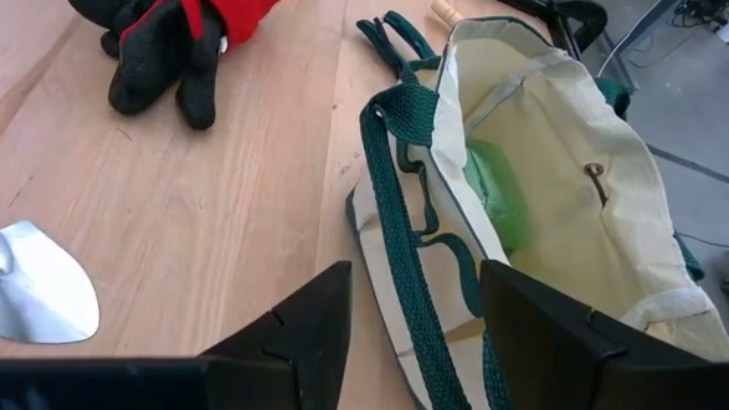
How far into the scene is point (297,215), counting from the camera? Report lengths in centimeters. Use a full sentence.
The camera is separated from point (297,215) by 27.4 centimeters.

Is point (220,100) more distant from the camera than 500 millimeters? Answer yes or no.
No

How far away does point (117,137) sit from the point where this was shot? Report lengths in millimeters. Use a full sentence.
Point (117,137) has a depth from the camera of 256 millimeters.

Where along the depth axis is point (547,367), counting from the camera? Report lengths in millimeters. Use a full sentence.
From where the picture was taken, point (547,367) is about 71 millimeters away.

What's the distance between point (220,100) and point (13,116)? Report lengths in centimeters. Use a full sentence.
The Euclidean distance from point (220,100) to point (13,116) measures 11.9 centimeters.

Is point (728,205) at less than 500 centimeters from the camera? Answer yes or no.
Yes

